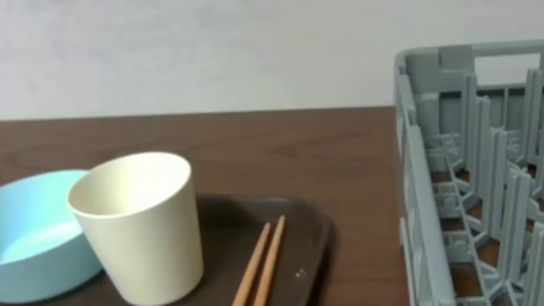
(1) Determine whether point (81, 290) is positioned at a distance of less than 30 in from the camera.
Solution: yes
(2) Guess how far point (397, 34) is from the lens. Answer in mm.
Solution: Maybe 566 mm.
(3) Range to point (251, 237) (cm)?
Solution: Depth: 41.3 cm.
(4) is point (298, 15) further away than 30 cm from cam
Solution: yes
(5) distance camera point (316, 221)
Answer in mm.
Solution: Approximately 411 mm.
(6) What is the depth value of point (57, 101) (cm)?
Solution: It's 70.5 cm away.
